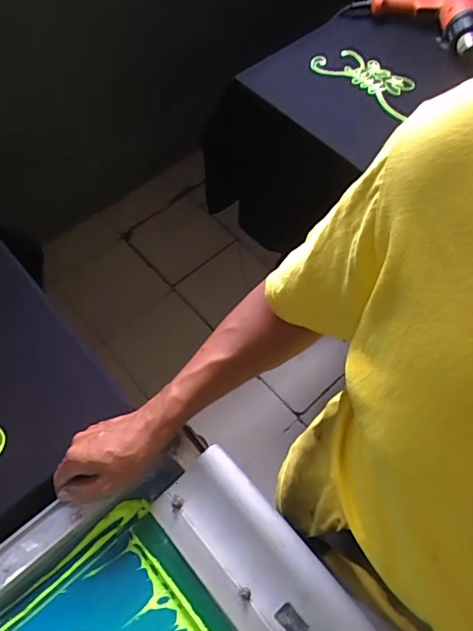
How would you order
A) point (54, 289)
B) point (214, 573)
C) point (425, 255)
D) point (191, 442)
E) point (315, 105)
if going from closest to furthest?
point (425, 255) < point (214, 573) < point (191, 442) < point (315, 105) < point (54, 289)

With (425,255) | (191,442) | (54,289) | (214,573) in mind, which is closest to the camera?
(425,255)

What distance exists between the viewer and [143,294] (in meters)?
1.508

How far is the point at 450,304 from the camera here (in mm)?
247

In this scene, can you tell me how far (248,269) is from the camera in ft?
5.293

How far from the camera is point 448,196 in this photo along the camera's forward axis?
0.796ft

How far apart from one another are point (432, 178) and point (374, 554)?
299mm

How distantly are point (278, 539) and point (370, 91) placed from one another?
0.741 metres

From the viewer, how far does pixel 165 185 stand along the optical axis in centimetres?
177.0

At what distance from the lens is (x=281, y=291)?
1.409 ft

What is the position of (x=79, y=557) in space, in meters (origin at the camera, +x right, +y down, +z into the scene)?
(-0.161, 0.248, 0.485)

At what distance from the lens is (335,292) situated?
36.0 centimetres

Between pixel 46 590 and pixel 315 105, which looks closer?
pixel 46 590

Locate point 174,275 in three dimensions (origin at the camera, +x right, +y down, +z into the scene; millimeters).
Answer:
(-208, -131, 1601)

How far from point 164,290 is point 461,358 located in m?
1.348

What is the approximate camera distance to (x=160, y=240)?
1629 millimetres

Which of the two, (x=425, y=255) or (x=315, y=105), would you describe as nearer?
(x=425, y=255)

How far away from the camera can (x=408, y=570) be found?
1.152ft

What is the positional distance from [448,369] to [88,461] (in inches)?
13.71

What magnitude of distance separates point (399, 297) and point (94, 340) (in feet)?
4.105

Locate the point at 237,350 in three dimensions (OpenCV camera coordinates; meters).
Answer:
(0.000, 0.035, 0.485)

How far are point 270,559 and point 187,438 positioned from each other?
0.479ft

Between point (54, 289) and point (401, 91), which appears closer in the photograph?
point (401, 91)
